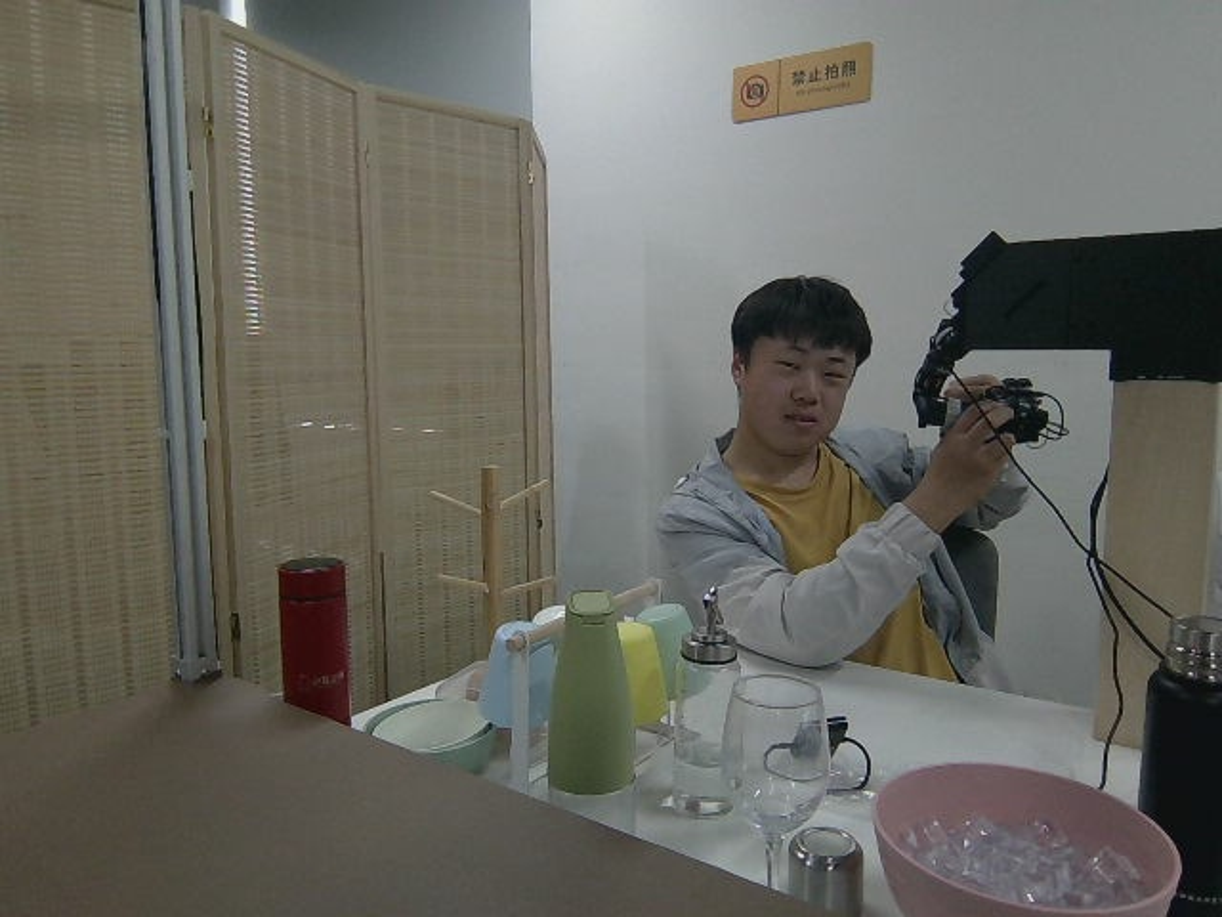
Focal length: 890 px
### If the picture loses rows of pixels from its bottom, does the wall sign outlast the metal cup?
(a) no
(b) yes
(b) yes

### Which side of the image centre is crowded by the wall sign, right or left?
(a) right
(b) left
(a) right

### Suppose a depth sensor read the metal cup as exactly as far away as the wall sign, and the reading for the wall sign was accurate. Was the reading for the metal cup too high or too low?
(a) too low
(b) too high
(b) too high

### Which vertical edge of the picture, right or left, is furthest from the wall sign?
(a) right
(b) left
(b) left

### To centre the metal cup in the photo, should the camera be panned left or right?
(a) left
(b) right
(b) right

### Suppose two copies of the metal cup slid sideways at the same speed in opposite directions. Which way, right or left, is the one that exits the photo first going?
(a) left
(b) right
(b) right

